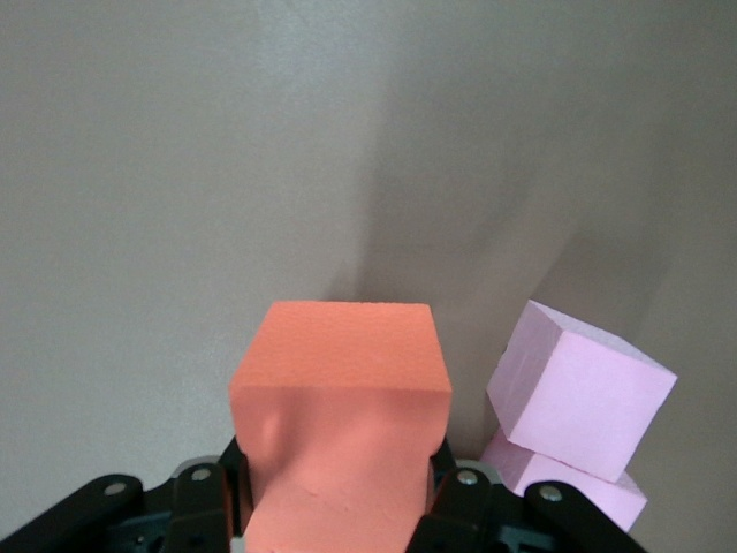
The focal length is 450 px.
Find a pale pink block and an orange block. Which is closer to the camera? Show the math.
Pale pink block: pixel (521, 467), depth ≈ 22.5 cm
Orange block: pixel (341, 385), depth ≈ 11.6 cm
Depths: 11.6 < 22.5
Closer to the camera: orange block
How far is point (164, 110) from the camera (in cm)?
23.4
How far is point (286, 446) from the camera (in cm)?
12.3
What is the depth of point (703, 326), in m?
0.26
